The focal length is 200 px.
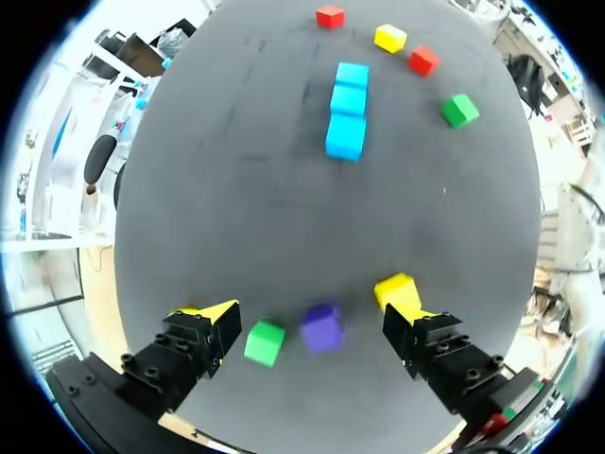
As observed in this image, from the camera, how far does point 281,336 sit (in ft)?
0.564

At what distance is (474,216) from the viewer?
16.3 cm

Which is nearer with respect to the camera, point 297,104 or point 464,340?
point 464,340

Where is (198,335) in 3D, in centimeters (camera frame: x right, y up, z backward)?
(-4.4, -4.0, -6.1)

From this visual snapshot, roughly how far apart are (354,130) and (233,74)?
19.7 centimetres

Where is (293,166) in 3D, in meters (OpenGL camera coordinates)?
(-0.017, 0.061, -0.183)

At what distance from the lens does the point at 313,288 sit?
18.1 centimetres

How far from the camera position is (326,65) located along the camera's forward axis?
0.179 m

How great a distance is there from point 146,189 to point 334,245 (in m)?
0.261

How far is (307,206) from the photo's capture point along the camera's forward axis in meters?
0.182

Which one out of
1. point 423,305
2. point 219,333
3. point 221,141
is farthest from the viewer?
point 221,141

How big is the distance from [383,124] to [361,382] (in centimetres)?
28.5

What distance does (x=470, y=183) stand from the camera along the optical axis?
0.163 meters

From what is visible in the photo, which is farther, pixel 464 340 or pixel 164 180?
pixel 164 180

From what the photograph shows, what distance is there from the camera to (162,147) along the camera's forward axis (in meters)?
0.201

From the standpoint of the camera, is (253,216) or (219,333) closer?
(219,333)

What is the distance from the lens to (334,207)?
0.589 feet

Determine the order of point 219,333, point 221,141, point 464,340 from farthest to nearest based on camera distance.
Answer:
point 221,141 > point 219,333 > point 464,340

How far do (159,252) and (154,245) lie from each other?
0.013 meters

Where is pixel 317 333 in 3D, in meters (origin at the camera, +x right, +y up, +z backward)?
(0.005, -0.085, -0.151)

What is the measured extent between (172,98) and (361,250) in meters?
0.347

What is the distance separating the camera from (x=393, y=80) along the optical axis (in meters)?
0.171

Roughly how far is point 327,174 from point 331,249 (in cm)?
6.9
